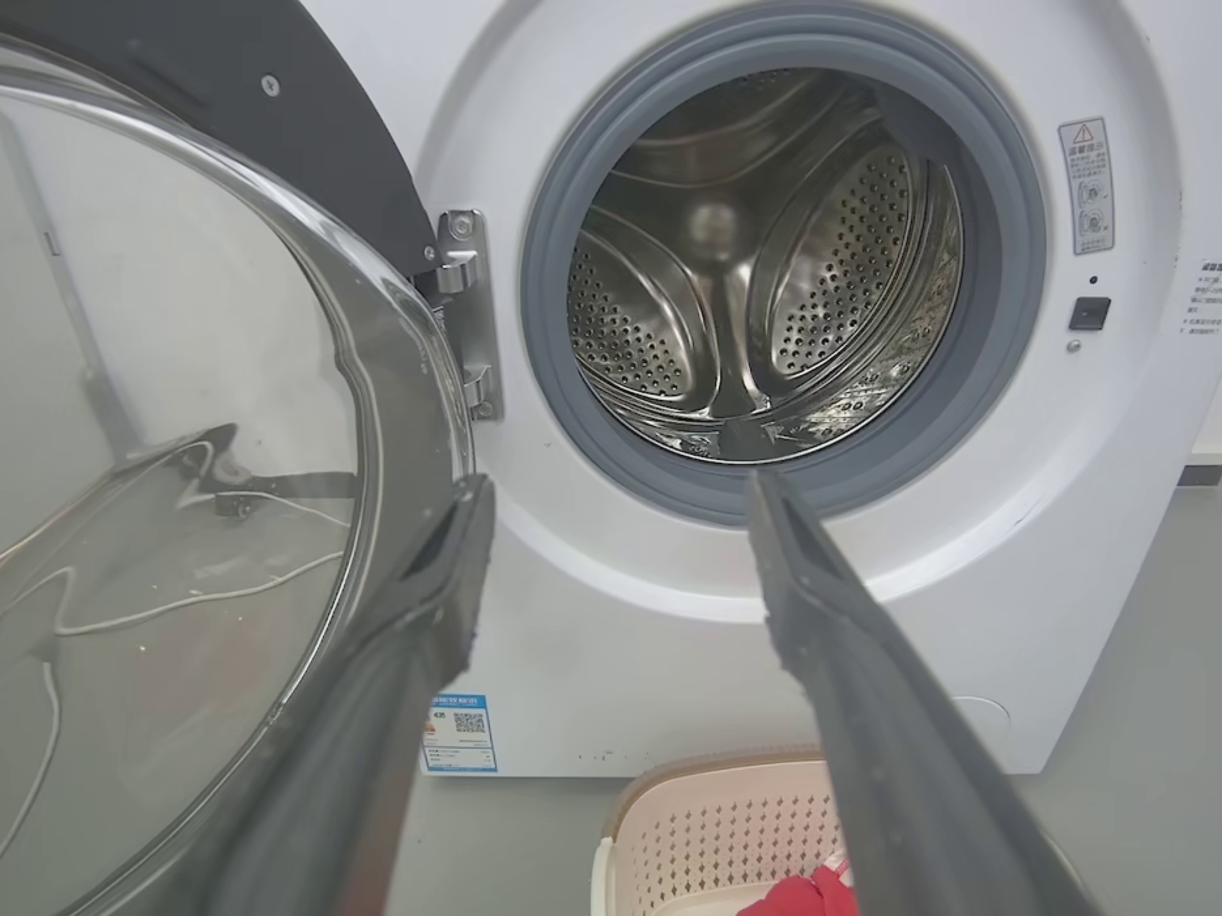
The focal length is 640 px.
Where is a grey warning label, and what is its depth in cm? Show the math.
Pixel: (1085, 186)
Edge pixels: (1081, 121), (1098, 251)
Size in the image = sqrt((1098 - 1081)**2 + (251 - 121)**2) = 131 px
True size ~ 8.0 cm
Distance from the camera = focal length * true size / size in the image = 640 * 8.0 / 131 = 39.1 cm
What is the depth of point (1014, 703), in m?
0.571
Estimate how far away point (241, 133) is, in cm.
24.3
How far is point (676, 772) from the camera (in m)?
0.501
